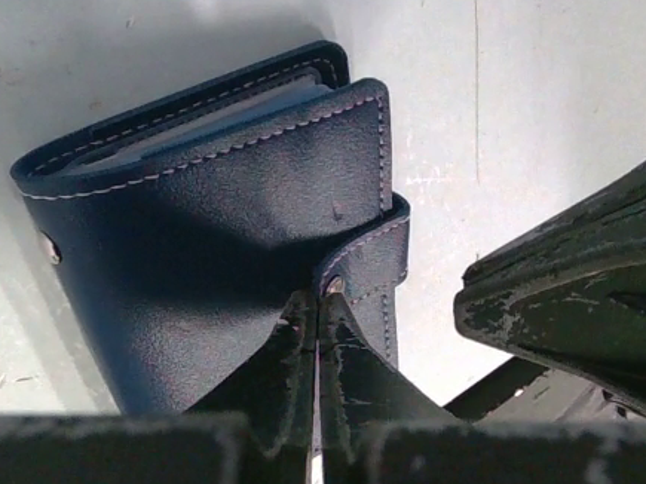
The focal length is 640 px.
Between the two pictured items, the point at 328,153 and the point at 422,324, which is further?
the point at 422,324

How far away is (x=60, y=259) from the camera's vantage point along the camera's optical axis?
0.122 metres

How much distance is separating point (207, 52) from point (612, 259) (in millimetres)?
86

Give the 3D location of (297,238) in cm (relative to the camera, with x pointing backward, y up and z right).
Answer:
(-14.4, 0.1, -0.6)

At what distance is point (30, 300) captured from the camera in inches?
5.29

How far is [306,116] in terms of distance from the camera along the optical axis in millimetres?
132

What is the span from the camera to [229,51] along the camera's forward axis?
131 mm

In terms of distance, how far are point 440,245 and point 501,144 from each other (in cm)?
3.6

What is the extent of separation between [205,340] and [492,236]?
10.8 cm

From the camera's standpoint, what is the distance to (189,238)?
0.422 ft

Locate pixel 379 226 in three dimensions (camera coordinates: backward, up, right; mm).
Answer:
(-153, 4, 13)

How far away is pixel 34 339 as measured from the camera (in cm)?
13.9

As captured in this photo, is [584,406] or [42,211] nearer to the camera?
[42,211]

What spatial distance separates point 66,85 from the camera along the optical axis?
0.386 feet

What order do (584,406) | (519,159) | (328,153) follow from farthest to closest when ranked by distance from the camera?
(584,406) > (519,159) > (328,153)

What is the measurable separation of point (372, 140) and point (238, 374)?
2.68 inches

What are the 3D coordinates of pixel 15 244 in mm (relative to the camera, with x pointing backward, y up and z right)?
(-127, 0, -61)

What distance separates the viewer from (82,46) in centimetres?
11.6

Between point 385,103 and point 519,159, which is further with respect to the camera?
point 519,159

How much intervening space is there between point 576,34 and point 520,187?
0.049m

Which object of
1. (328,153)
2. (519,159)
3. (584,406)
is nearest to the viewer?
(328,153)

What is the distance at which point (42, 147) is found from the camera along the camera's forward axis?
0.120 meters

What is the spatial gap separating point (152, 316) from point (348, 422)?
69mm
